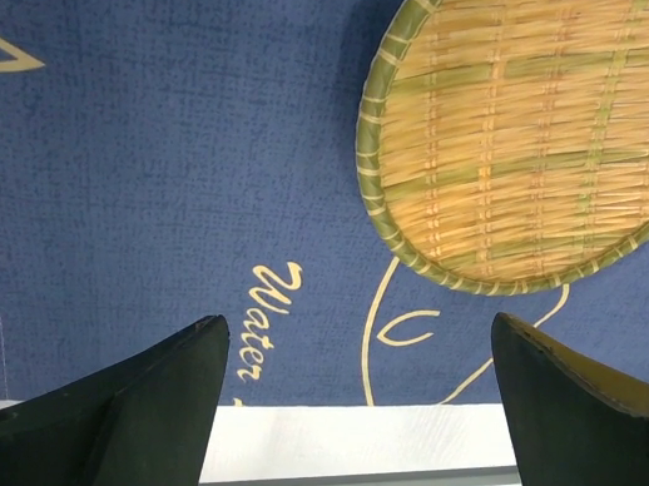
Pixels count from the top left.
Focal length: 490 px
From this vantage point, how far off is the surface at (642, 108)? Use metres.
0.213 m
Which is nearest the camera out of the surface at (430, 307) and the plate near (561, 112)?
the plate near (561, 112)
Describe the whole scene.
A round woven tray with a green rim lies at the upper right on a blue cloth printed with cream lines and lettering. Two dark gripper fingers reach in from the bottom corners, and a white strip runs along the bottom between them. The rest of the cloth is mostly clear.
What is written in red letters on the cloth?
The lettering is cream, not red; it reads "Water".
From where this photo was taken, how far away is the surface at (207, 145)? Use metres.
0.208 m
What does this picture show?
It shows a gripper's view of a round, shallow woven basket resting on a patterned blue cloth.
